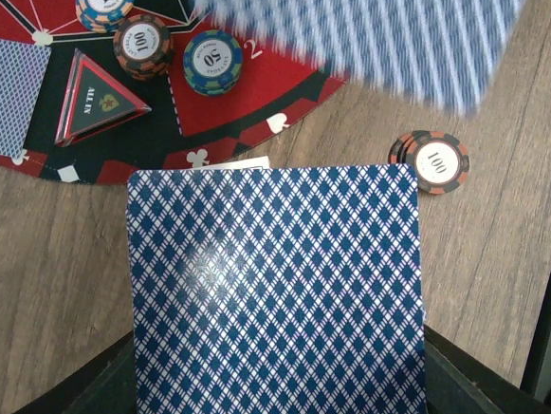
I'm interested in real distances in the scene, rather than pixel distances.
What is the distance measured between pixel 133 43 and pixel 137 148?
7.1 cm

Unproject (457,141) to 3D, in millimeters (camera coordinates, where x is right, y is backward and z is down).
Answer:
(115, -233, -41)

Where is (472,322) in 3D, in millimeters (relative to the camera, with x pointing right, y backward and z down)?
(125, -230, 73)

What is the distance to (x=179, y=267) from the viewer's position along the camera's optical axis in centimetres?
7.6

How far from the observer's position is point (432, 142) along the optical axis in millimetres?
235

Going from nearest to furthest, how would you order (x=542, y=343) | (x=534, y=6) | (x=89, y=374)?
(x=89, y=374) < (x=542, y=343) < (x=534, y=6)

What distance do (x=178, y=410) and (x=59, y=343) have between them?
224 millimetres

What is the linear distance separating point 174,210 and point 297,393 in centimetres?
4.6

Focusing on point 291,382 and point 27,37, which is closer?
point 291,382

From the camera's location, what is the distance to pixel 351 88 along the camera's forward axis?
25.3cm

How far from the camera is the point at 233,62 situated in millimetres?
246

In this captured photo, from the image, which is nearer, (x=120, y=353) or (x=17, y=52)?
(x=120, y=353)

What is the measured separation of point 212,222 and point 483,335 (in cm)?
22.3

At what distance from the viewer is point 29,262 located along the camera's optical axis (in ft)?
0.86

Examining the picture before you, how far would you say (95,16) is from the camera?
0.26 meters

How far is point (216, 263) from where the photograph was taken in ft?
0.25

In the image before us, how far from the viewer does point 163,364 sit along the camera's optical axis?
0.247 feet

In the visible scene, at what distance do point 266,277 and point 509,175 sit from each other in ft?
0.74

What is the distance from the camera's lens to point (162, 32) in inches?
9.96

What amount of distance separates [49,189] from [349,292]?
0.26 m

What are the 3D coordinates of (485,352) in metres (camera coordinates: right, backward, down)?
(0.131, -0.227, 0.091)

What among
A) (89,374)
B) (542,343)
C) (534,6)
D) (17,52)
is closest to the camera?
(89,374)

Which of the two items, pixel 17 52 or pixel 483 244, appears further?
pixel 17 52
